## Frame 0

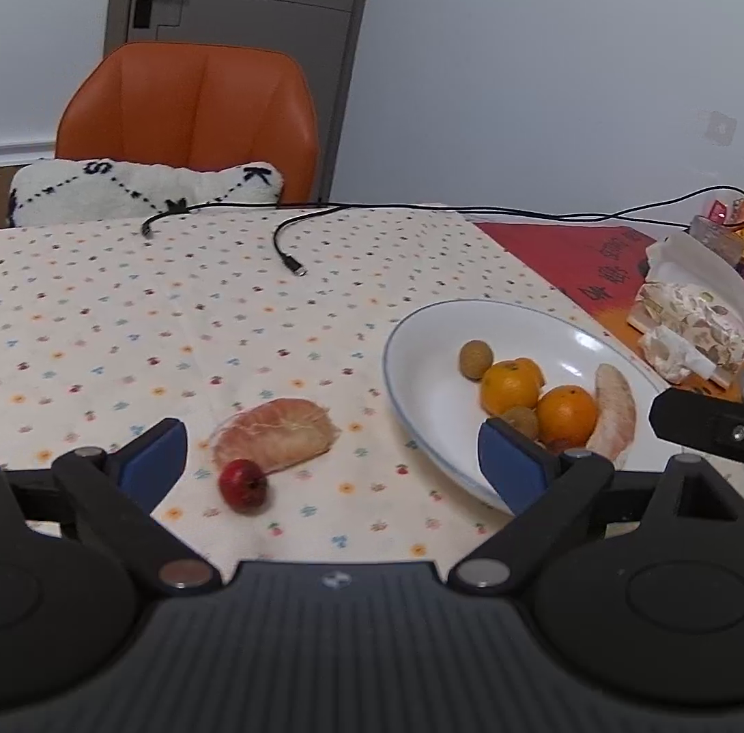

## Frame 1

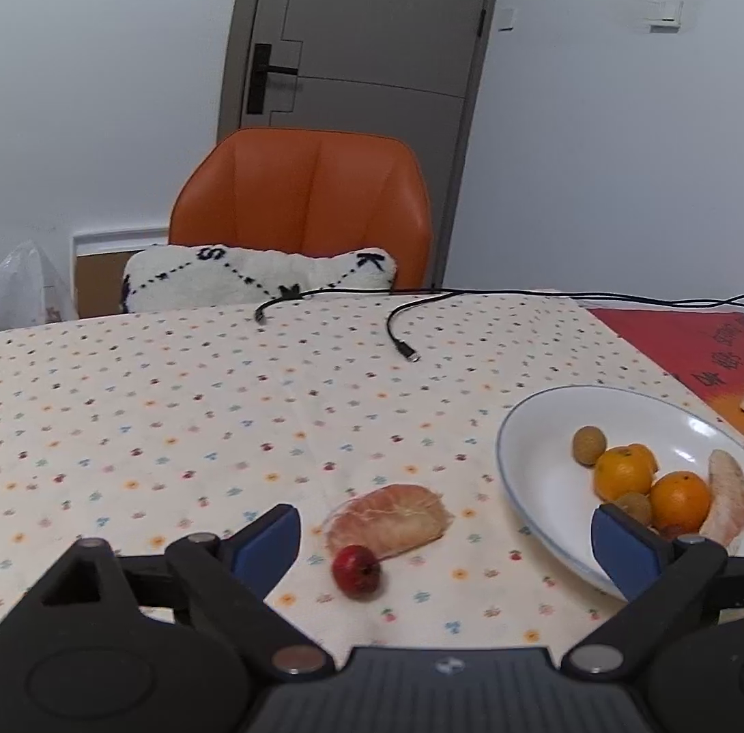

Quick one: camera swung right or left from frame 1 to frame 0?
right
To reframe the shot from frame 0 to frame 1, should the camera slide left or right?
left
